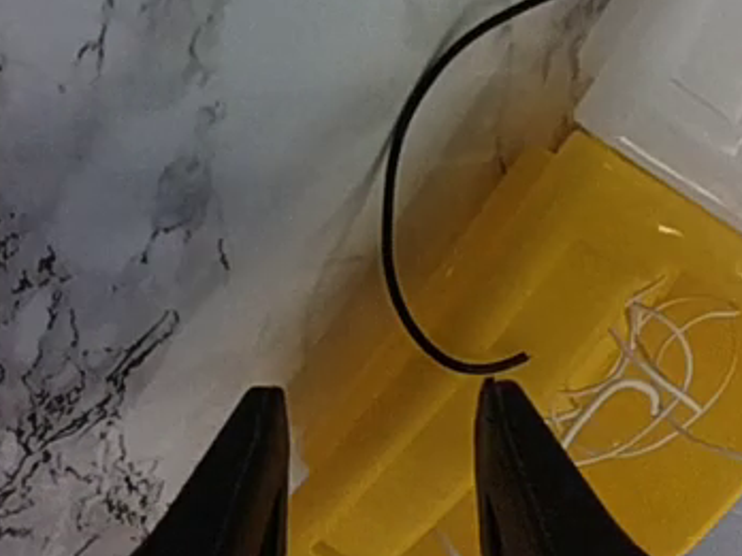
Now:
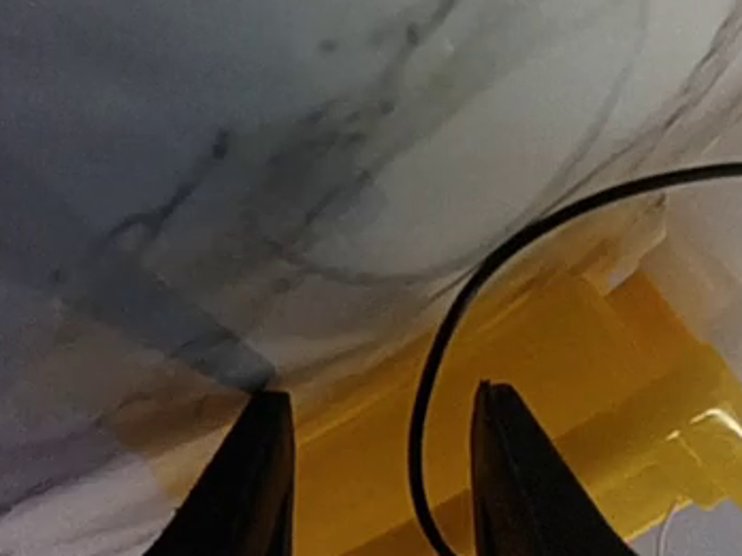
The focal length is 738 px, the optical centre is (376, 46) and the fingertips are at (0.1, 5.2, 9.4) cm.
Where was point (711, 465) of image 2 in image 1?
[636, 239]
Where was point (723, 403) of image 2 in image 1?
[608, 175]
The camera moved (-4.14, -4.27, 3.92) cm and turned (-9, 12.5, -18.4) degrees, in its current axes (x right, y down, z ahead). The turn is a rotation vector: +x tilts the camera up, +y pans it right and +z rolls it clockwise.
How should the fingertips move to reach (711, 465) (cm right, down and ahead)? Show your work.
Same point in image 1: (636, 239)
Lens distortion: too large to triangulate
Depth ≈ 8.9 cm
Right of the camera ≈ 4.9 cm
Down from the camera ≈ 6.2 cm
Offset = (right, down, depth) − fingertips = (4.9, 6.2, 8.9) − (0.1, 5.2, 9.4) = (4.8, 1.0, -0.5) cm
Between the fingers? maybe
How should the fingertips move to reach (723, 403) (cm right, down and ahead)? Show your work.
Same point in image 1: (608, 175)
Lens distortion: too large to triangulate
Depth ≈ 8.6 cm
Right of the camera ≈ 4.8 cm
Down from the camera ≈ 4.9 cm
Offset = (right, down, depth) − fingertips = (4.8, 4.9, 8.6) − (0.1, 5.2, 9.4) = (4.7, -0.3, -0.8) cm
Between the fingers? maybe
